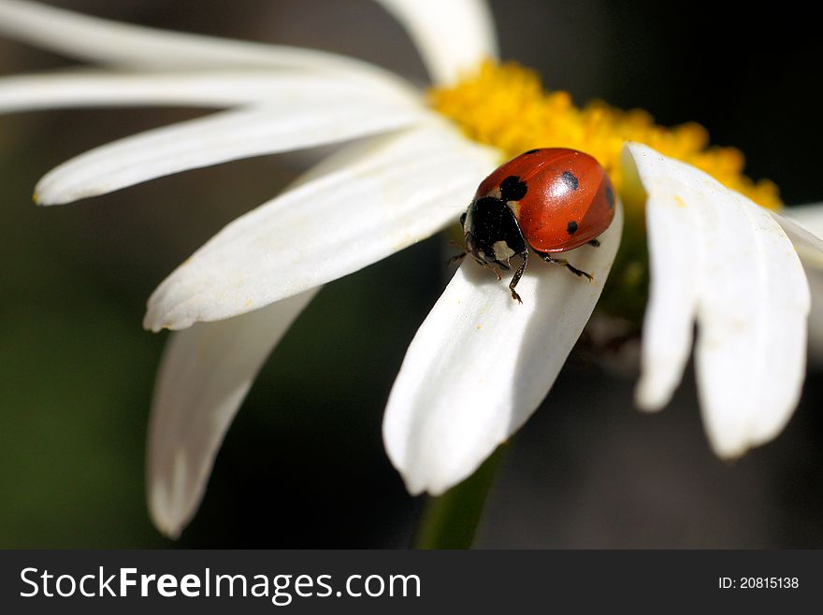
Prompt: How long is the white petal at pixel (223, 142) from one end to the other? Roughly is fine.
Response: 18 mm

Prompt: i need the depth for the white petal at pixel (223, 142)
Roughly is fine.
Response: 73 mm

